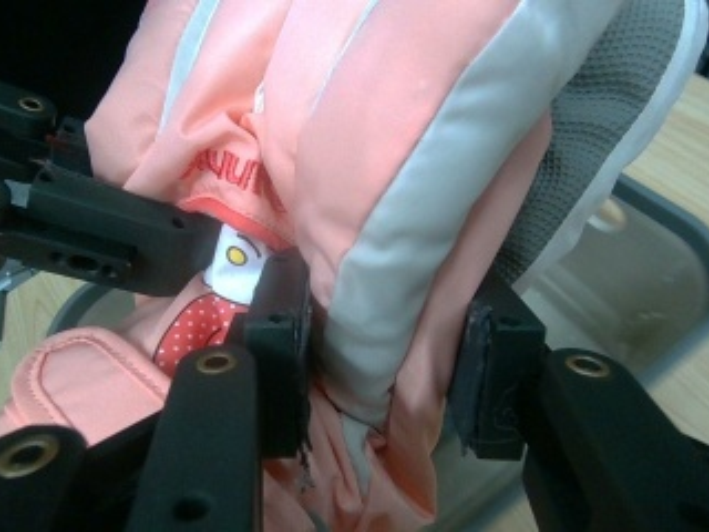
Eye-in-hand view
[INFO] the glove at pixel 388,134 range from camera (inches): 3
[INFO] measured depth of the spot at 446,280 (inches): 3
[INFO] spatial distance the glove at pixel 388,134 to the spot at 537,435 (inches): 2
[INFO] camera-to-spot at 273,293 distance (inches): 3
